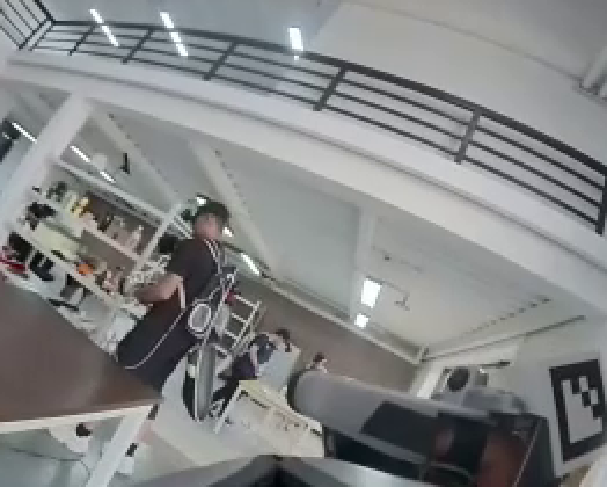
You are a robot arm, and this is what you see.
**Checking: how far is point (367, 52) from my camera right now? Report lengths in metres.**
3.43m.

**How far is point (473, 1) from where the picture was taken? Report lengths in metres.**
3.18m.

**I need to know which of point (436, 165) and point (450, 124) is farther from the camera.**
Point (450, 124).

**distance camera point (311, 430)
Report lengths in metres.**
5.24m.

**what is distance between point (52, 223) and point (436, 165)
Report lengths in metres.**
3.47m.

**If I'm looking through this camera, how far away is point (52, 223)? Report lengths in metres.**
2.93m.

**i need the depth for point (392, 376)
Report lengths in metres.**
6.23m.

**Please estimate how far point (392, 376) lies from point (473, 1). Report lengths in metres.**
5.87m.

